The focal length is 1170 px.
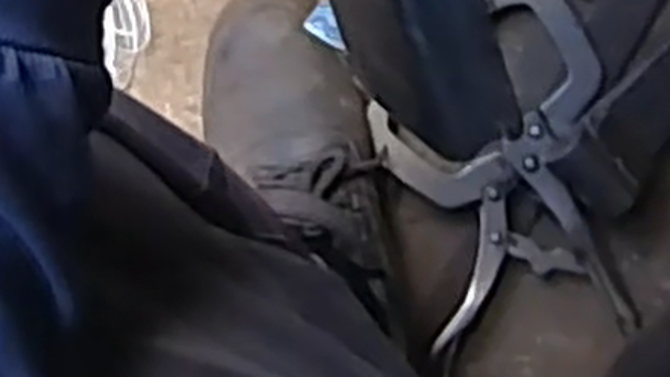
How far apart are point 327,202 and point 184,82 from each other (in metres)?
0.182

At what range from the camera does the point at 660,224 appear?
0.802 metres

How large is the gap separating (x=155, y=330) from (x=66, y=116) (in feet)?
0.398

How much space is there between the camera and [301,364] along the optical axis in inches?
17.19

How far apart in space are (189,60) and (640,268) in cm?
34.8

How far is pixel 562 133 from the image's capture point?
0.786 metres

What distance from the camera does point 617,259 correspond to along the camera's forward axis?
2.664 feet

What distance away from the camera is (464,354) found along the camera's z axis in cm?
84.6

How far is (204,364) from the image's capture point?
0.408m

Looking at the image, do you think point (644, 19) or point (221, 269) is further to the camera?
point (644, 19)

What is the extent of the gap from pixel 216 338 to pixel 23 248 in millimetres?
115

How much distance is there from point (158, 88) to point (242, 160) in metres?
0.109

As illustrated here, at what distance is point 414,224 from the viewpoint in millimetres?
829

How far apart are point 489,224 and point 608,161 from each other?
9.4 cm

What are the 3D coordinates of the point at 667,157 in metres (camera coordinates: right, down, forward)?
(0.225, -0.021, 0.789)

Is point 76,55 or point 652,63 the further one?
point 652,63

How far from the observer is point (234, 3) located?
2.622 feet

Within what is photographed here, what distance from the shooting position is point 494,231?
2.645 feet

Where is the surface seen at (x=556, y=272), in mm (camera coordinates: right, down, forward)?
(155, 59, 818)

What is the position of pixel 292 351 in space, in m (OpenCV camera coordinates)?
(-0.016, 0.061, 0.436)

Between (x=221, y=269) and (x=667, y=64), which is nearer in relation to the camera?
(x=221, y=269)

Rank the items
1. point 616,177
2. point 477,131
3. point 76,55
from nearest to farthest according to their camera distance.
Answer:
1. point 76,55
2. point 477,131
3. point 616,177

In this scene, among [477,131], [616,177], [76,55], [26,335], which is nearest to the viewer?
[76,55]
